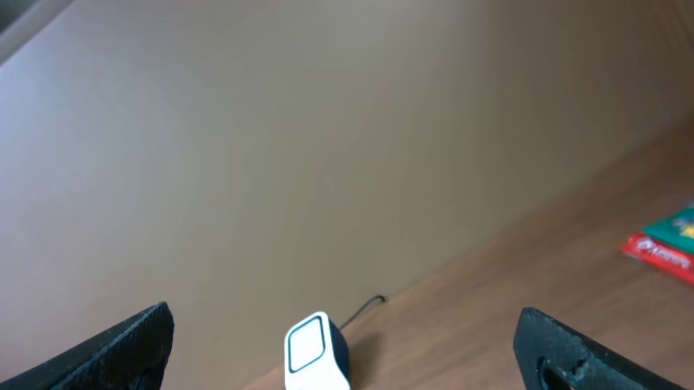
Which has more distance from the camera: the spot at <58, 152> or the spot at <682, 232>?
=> It's the spot at <58, 152>.
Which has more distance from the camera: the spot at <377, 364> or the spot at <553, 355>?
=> It's the spot at <377, 364>.
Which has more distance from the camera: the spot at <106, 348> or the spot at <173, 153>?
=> It's the spot at <173, 153>.
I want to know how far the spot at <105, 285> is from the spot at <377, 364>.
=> 21.3 in
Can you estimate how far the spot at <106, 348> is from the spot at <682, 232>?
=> 20.1 in or so.
